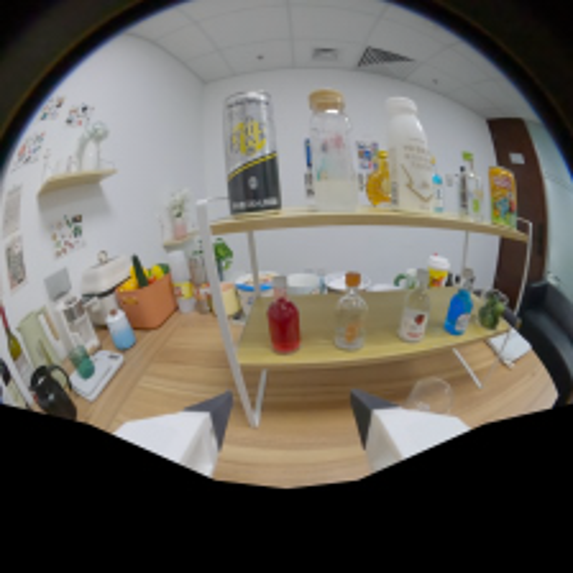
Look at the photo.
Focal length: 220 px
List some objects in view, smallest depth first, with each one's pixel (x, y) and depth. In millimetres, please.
- white plastic bottle: [408, 141], 169 mm
- black and silver can: [251, 159], 185 mm
- clear bottle with orange cap: [336, 180], 196 mm
- clear drinking glass: [428, 395], 231 mm
- blue bottle: [461, 305], 243 mm
- clear bottle with cork: [415, 313], 248 mm
- clear bottle with orange cap: [351, 313], 250 mm
- red liquid bottle: [282, 318], 255 mm
- two-tier wooden shelf rack: [315, 313], 368 mm
- orange basket: [147, 308], 597 mm
- white plastic bottle: [180, 272], 680 mm

